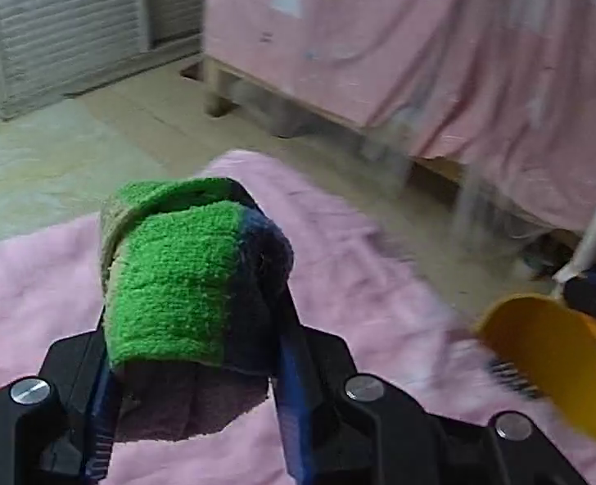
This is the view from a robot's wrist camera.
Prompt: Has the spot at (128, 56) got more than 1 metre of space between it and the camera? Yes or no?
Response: Yes

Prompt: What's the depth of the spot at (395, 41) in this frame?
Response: 1.34 metres

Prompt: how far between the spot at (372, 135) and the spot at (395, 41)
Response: 0.30 metres

